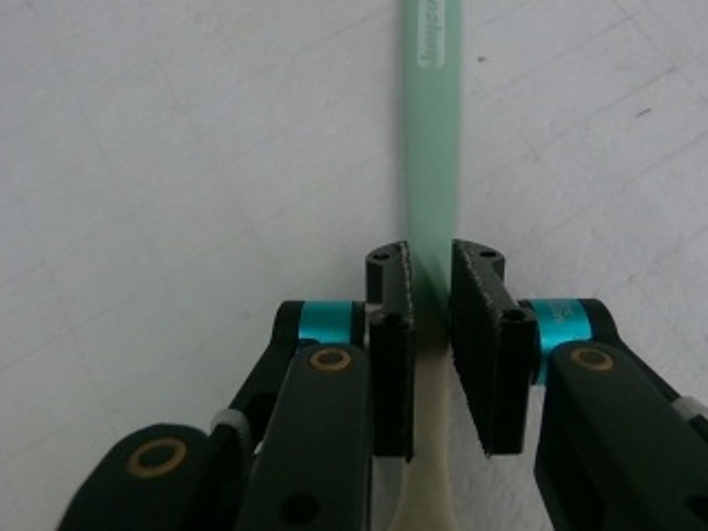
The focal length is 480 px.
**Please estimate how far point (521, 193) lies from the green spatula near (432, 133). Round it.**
1 in.

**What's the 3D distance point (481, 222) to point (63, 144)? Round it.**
4 in.

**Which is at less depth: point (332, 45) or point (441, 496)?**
Point (441, 496).

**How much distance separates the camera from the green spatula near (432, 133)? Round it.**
5 in.

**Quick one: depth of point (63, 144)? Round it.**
5 in.

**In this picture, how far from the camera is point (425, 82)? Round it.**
5 in.

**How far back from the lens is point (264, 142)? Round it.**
5 in.

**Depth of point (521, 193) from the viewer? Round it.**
5 in.

